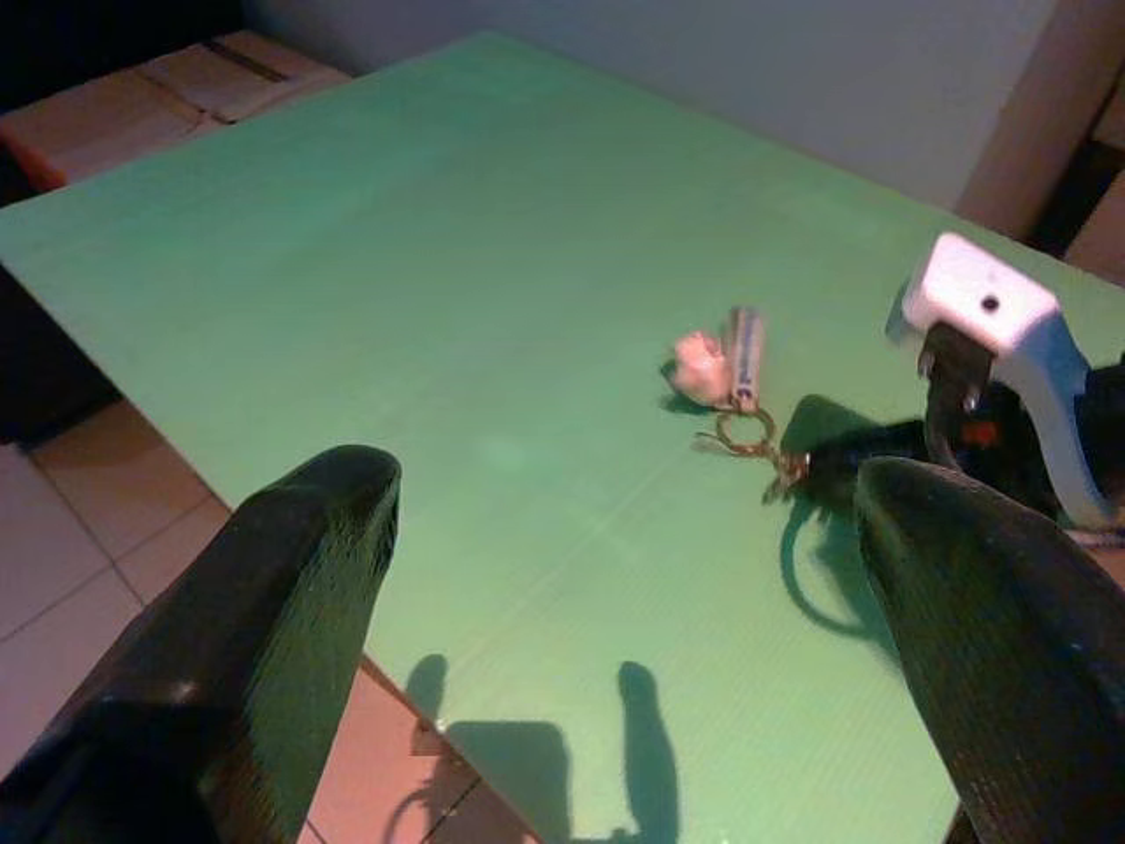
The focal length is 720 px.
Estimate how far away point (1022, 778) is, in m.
0.07
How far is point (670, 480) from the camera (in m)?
0.34
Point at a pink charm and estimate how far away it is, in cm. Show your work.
Position in the image: (700, 377)
Edges: (699, 404), (705, 334)
Span in the image = √((705 − 699)² + (404 − 334)²) = 70 px
Real span ≈ 3.5 cm
Distance = focal length × real span / span in the image = 720 × 3.5 / 70 = 36.0 cm
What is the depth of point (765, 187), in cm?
50.0
